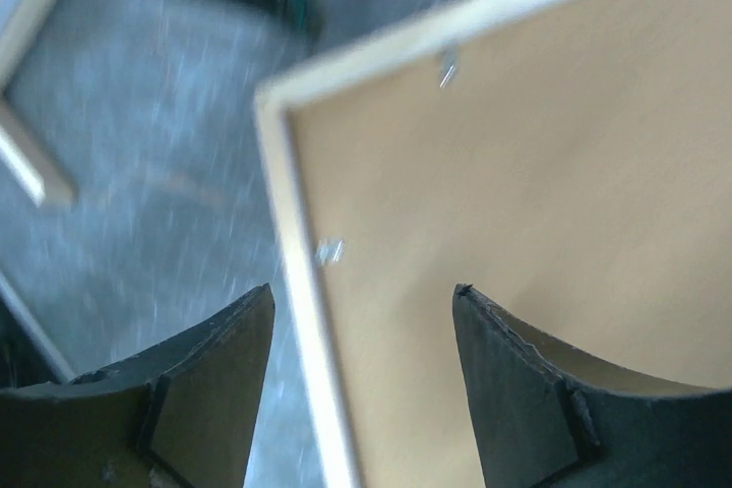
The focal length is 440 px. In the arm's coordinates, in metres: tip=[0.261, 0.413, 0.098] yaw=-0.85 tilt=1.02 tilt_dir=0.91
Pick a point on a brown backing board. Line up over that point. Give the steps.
Brown backing board: pixel (576, 182)
Going straight down, the gripper lands at: (411, 293)
Gap right in the image ≈ 0.082 m
Gap up in the image ≈ 0.052 m
Image right, in the arm's axes = (cos(yaw), sin(yaw)) = (cos(-0.85), sin(-0.85)) = (0.660, -0.751)
Image up, in the arm's axes = (-sin(yaw), cos(yaw)) = (0.751, 0.660)
Move = gap right × image right + gap up × image up = 0.082 × (0.660, -0.751) + 0.052 × (0.751, 0.660) = (0.093, -0.027) m
Goal = tip + move = (0.261, 0.413) + (0.093, -0.027) = (0.354, 0.386) m
Length of the move = √(0.093² + (-0.027)²) = 0.097 m
Lined up already (within 0.02 m)? 0.097 ≥ 0.02, so no
